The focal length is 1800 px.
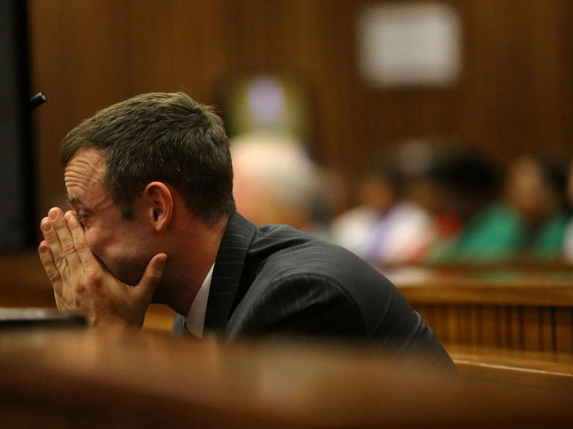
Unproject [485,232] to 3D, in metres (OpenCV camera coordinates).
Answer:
(1.39, 0.13, 12.54)

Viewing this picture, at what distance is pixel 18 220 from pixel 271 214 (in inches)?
164

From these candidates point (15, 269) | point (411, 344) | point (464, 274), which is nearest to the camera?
point (411, 344)

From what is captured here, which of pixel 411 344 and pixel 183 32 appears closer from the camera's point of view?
pixel 411 344

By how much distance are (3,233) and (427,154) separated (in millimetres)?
10992

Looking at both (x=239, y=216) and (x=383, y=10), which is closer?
(x=239, y=216)

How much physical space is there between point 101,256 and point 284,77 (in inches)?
442

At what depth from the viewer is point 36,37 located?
13.0 m

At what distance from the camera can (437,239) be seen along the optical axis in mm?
11539

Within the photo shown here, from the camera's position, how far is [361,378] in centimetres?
111

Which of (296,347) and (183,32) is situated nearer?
(296,347)

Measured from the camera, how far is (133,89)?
13537mm

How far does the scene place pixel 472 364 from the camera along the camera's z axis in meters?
3.39

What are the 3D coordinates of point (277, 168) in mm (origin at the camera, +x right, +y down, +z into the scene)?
(-38, -192, 7478)

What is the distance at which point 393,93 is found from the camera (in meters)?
15.1

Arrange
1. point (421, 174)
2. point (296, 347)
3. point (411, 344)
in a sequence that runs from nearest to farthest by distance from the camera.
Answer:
point (296, 347) < point (411, 344) < point (421, 174)

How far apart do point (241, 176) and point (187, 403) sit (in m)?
6.31

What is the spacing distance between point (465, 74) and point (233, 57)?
2.35m

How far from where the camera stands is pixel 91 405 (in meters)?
1.16

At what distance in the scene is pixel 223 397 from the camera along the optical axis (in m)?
1.01

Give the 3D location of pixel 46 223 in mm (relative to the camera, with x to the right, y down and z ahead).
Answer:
(-470, 18, 3520)

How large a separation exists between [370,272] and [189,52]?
11150 millimetres

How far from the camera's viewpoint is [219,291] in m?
3.06
